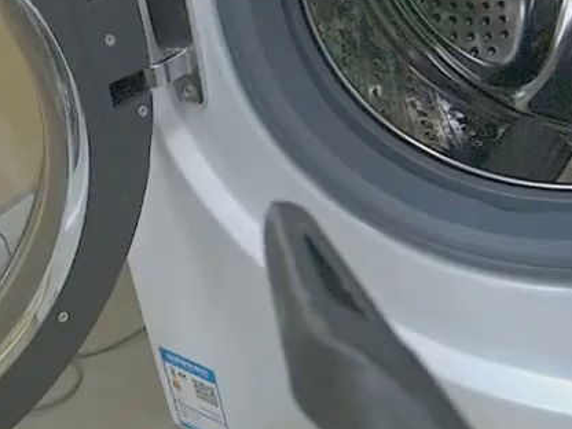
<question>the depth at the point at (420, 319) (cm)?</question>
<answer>48.6</answer>
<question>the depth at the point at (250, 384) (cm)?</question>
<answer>60.6</answer>
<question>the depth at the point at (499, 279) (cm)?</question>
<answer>44.4</answer>
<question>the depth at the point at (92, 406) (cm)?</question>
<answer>80.4</answer>
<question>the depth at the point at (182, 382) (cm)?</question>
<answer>67.3</answer>
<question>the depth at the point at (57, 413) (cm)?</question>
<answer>79.7</answer>
